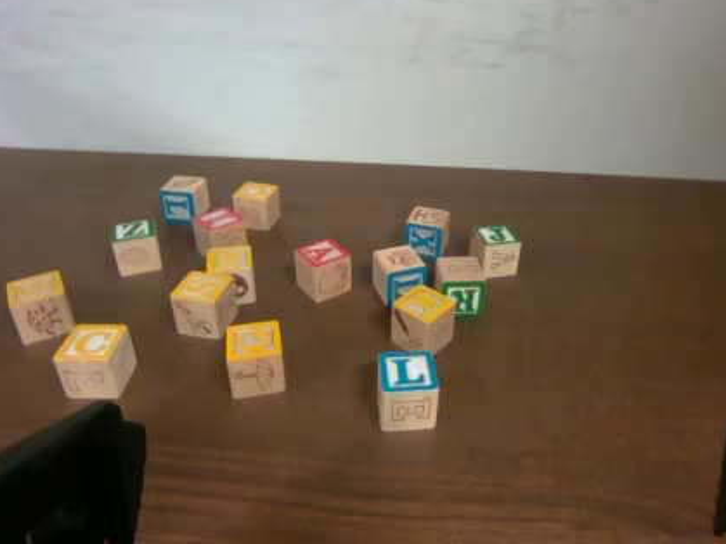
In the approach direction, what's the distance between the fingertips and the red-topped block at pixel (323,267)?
281 mm
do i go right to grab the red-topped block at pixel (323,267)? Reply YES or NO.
NO
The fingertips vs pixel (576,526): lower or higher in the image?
higher
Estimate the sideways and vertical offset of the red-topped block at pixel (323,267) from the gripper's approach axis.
left 59 mm; down 119 mm
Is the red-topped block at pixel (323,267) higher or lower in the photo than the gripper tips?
higher
